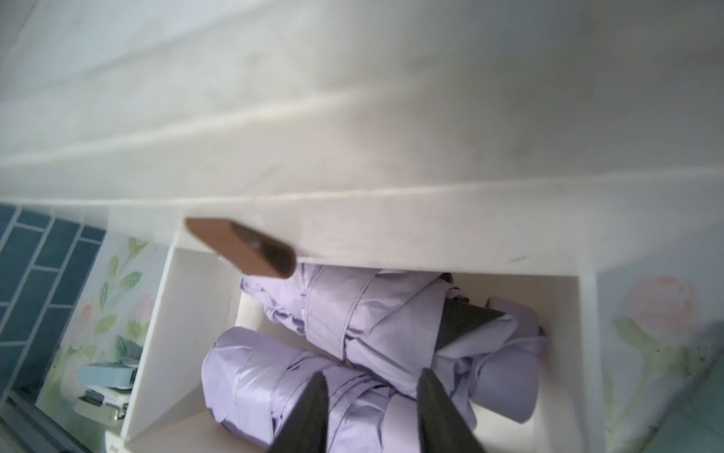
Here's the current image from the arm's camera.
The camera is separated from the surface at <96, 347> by 0.42 metres.
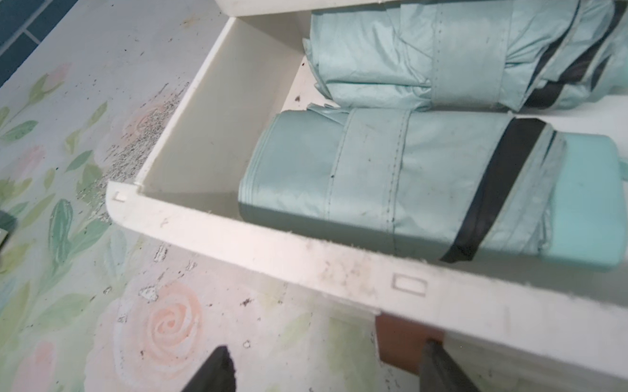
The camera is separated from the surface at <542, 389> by 0.13 metres.
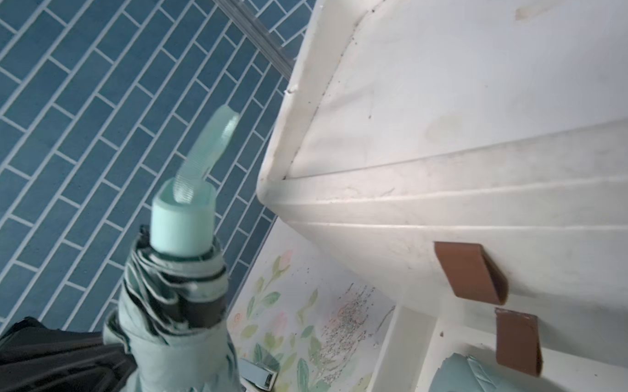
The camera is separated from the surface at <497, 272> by 0.13 metres.
